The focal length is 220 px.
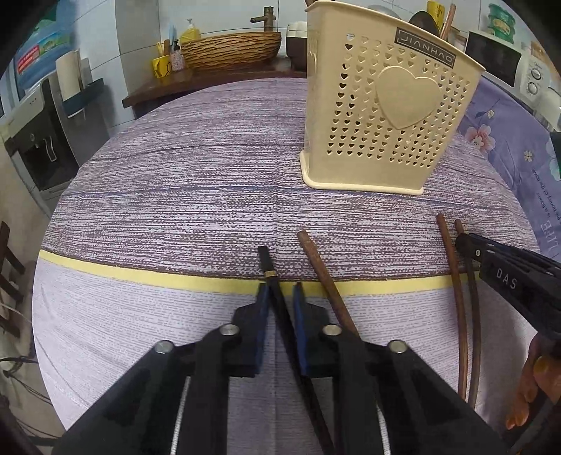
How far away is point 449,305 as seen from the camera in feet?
0.395

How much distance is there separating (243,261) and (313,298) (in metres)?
0.051

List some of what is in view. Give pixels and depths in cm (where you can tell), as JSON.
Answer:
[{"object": "striped purple tablecloth", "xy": [196, 195], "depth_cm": 17.8}, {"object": "yellow band", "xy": [140, 276]}, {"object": "wicker basket", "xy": [231, 48]}, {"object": "brown chopstick", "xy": [323, 273], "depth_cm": 13.2}, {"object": "cream perforated utensil holder", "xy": [385, 116], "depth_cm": 12.4}, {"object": "black chopstick", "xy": [268, 267], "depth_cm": 13.6}]

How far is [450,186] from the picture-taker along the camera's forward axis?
205 millimetres

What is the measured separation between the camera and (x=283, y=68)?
1.821ft

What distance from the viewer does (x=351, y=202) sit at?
0.177m

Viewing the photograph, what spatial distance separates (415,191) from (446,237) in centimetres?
5.9

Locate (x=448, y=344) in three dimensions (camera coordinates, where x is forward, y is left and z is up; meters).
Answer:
(0.103, -0.119, -0.078)

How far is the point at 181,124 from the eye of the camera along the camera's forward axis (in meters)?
0.269

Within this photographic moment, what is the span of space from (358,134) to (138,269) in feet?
0.635

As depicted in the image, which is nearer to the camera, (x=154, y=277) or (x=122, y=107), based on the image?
(x=154, y=277)

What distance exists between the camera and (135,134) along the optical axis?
262 mm

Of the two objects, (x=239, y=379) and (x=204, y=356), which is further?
(x=239, y=379)

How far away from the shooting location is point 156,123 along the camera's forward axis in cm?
28.1

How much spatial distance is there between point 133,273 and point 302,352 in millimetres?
133

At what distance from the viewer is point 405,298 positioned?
127 millimetres

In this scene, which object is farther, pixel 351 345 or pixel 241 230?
pixel 241 230

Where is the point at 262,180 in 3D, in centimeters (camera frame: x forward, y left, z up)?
(18.9, 1.7, 4.9)
